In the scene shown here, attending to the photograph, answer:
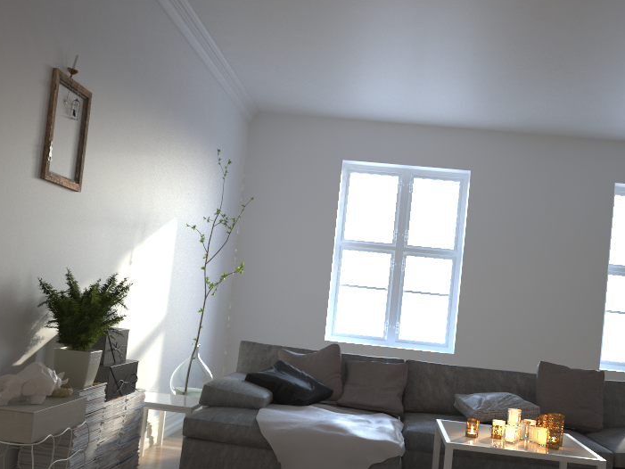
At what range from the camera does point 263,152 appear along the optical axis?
7590 mm

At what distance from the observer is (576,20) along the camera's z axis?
4544 millimetres

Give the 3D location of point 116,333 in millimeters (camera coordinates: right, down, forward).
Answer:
(-859, 432, 3455)

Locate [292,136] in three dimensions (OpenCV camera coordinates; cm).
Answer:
(-19, -93, 758)

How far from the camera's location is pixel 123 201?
170 inches

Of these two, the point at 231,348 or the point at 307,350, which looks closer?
the point at 307,350

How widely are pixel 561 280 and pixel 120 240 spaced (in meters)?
4.42

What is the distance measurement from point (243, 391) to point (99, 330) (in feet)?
3.50

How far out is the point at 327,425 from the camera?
3863 millimetres

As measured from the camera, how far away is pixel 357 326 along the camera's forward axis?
7.61 m

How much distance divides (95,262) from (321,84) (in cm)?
300

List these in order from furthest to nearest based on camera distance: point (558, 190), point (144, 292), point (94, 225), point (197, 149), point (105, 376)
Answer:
point (558, 190) → point (197, 149) → point (144, 292) → point (94, 225) → point (105, 376)

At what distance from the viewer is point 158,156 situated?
4878 millimetres

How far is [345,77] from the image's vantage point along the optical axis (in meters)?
6.14

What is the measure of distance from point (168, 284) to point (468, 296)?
10.2ft

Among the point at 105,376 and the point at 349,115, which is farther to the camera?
the point at 349,115

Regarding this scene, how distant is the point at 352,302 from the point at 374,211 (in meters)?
0.91

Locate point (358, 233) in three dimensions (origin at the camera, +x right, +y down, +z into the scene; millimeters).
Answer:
(451, -11, 7690)

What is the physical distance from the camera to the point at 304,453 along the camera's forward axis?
376 centimetres

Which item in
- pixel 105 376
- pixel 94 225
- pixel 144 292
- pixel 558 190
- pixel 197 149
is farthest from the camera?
pixel 558 190

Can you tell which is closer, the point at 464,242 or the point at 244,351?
the point at 244,351

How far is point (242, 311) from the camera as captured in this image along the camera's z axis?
24.5 ft

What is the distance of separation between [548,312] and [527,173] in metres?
1.30
